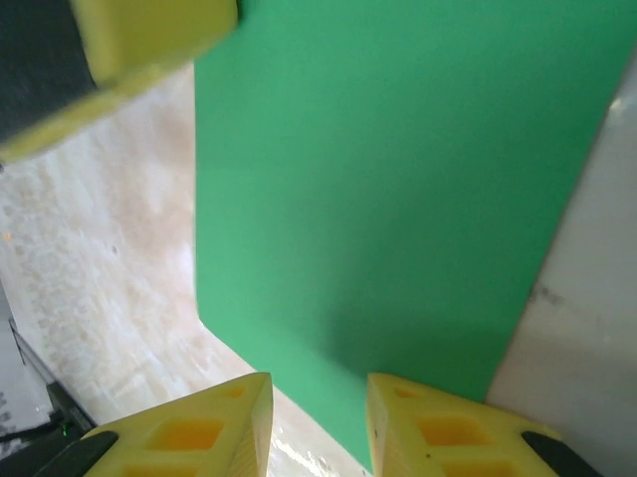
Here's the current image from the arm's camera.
From the camera's viewpoint, the closer of point column 155, row 89 and point column 173, row 433 is point column 173, row 433.
From the viewpoint of this photo, point column 454, row 320 is 0.073 m away.
Point column 226, row 427 lies at roughly 0.065 m from the camera.
The actual distance between point column 100, row 180 and point column 226, row 427 is close to 0.146 m.
